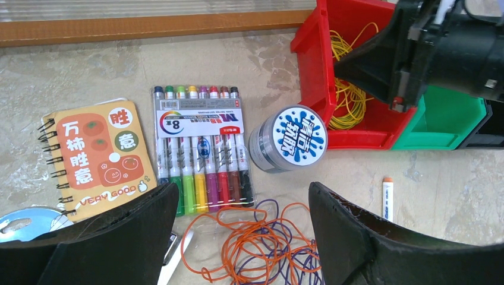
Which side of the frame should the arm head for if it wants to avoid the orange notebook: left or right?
Right.
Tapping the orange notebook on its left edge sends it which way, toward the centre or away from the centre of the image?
Toward the centre.
